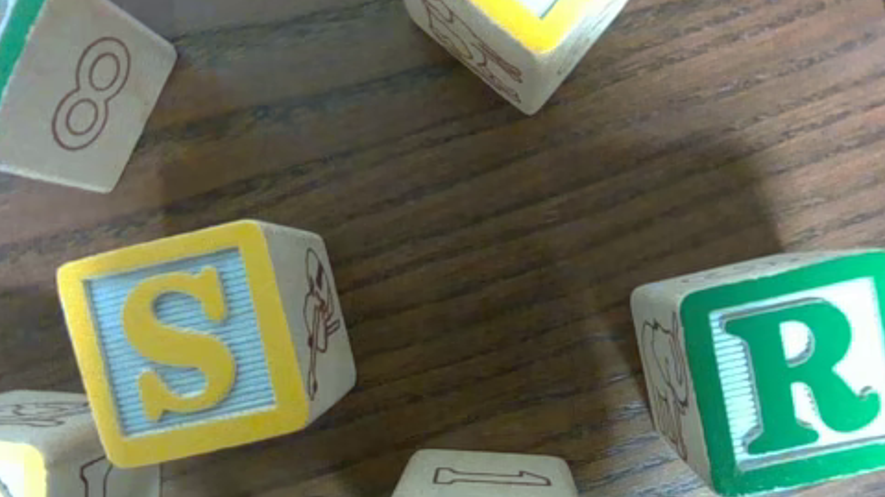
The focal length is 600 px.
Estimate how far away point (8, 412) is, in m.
0.097
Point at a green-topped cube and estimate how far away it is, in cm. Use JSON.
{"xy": [775, 340], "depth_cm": 8.0}
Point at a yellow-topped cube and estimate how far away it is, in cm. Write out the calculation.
Pixel: (200, 309)
Edge pixels: (81, 370), (338, 309)
Size in the image = √((338 - 81)² + (370 - 309)²) = 264 px
Real size ≈ 3.8 cm
Distance from the camera = focal length · real size / size in the image = 600 · 3.8 / 264 = 8.6 cm
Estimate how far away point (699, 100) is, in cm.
10.7
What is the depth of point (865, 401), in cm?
8.1
